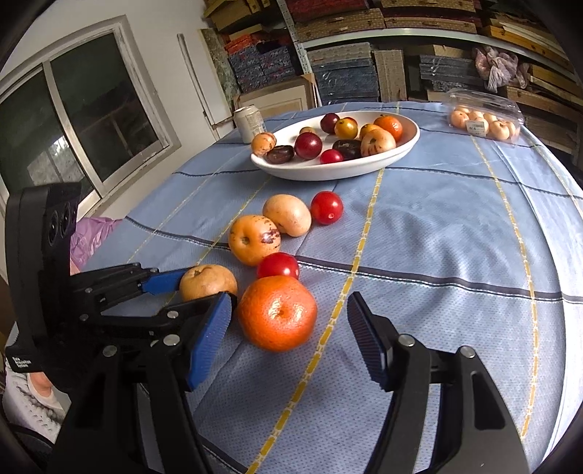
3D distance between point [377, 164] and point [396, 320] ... 0.167 metres
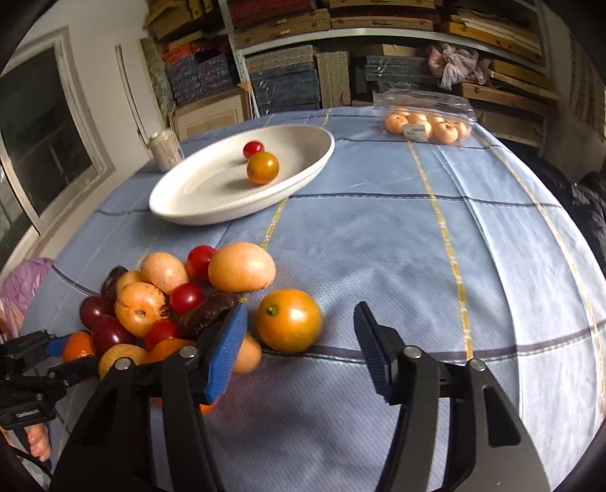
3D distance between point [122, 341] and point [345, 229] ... 0.210 metres
